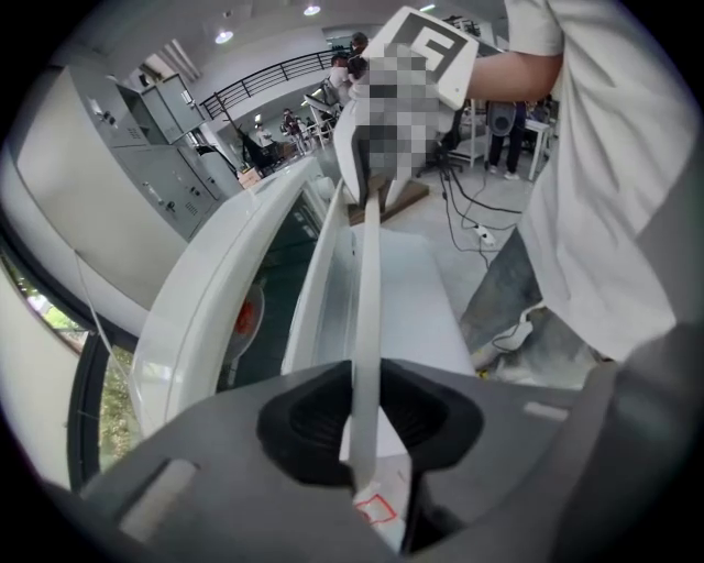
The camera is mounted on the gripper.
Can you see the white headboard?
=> No
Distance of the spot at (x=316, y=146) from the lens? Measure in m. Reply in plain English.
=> About 4.208 m.
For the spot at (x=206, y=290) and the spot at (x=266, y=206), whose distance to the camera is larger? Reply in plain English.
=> The spot at (x=266, y=206) lies farther out.
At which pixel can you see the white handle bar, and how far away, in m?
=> (x=369, y=287), 0.119 m
